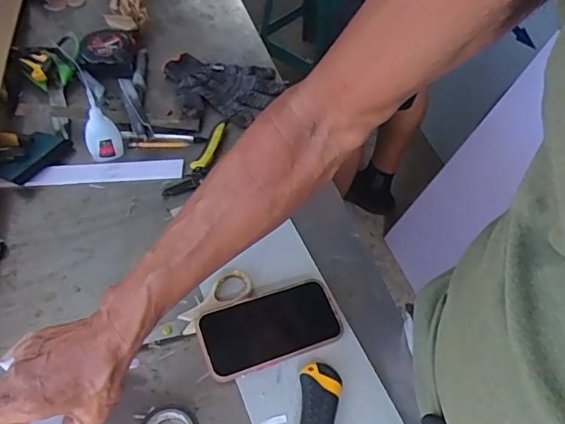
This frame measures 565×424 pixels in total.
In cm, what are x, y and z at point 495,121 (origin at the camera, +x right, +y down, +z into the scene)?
(53.4, -22.7, 127.8)

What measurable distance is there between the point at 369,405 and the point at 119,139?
46.5 centimetres

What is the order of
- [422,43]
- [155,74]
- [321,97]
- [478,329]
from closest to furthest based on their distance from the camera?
[422,43] → [478,329] → [321,97] → [155,74]

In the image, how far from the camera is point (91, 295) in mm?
582

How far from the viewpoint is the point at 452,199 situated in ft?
4.627

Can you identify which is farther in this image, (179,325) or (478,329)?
(179,325)

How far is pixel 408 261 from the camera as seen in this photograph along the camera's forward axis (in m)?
1.508

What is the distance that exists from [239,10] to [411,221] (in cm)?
80.3

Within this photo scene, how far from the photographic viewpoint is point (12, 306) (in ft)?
1.864

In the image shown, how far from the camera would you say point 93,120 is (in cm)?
66.2

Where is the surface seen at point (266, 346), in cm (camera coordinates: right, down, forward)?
(-1.7, 14.1, 53.4)

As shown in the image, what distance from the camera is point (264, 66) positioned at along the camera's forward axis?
851 mm

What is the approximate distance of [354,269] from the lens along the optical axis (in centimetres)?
62.3

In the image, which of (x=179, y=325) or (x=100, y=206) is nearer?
(x=179, y=325)

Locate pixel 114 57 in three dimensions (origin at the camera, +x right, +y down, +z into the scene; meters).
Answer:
(-0.264, -0.244, 0.802)

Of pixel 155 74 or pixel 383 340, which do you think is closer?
pixel 383 340

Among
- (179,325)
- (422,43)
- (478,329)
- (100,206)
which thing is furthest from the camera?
(100,206)

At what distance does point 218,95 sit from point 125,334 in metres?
0.474

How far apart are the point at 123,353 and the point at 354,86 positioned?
27.8cm

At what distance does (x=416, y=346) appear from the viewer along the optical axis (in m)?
0.457

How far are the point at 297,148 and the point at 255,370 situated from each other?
0.250 metres

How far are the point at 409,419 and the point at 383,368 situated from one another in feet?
0.193

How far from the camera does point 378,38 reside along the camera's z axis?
311mm
